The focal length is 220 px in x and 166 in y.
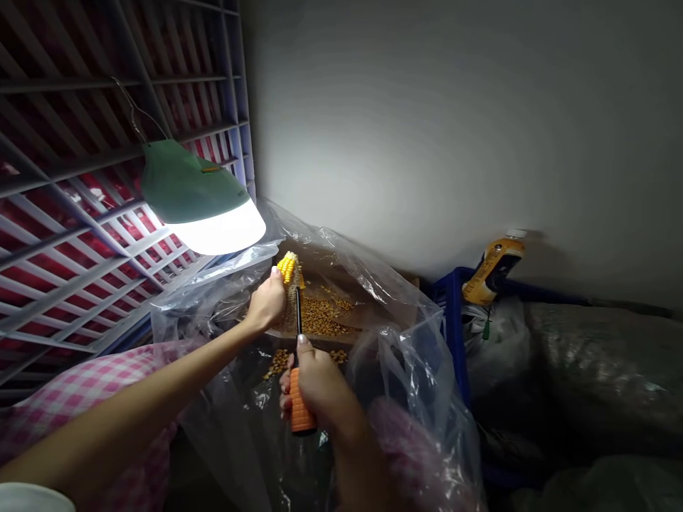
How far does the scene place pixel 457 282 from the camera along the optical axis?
1.743ft

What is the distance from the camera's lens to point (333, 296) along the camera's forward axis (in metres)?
0.754

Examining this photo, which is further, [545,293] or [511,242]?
[545,293]

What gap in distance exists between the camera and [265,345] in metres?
0.438

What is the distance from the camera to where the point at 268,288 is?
1.070 ft

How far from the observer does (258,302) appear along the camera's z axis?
0.313 m

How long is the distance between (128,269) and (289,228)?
362mm

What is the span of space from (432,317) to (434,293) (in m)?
0.276

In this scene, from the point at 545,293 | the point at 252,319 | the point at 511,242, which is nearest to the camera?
the point at 252,319

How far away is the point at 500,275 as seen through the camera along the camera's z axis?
46.7 cm

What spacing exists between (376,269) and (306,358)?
0.284 meters

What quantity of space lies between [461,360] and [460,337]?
0.054 meters

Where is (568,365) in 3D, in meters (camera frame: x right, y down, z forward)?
(0.403, 0.259, 0.405)

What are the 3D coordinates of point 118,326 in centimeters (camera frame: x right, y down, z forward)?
(-30.3, 12.8, 29.5)

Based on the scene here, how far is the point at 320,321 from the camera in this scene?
0.687 metres

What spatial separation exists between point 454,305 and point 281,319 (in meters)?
0.359

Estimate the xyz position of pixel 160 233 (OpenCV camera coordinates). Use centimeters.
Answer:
(-23.1, -3.7, 27.9)

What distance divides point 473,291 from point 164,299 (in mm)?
557

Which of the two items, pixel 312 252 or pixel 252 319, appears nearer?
pixel 252 319

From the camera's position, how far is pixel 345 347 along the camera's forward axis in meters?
0.478

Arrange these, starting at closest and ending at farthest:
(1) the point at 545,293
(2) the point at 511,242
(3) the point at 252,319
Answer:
1. (3) the point at 252,319
2. (2) the point at 511,242
3. (1) the point at 545,293

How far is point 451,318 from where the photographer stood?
457mm
